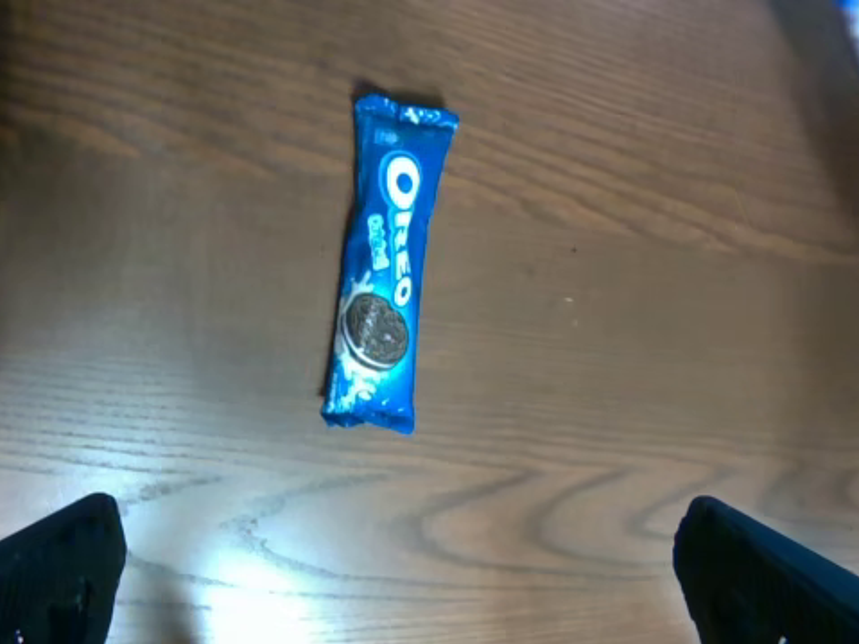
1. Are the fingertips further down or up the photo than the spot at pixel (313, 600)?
up
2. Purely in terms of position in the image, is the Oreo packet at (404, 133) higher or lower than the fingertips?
higher
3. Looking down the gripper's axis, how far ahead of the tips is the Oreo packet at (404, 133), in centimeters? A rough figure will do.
29
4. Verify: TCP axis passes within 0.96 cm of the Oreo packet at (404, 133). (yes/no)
no
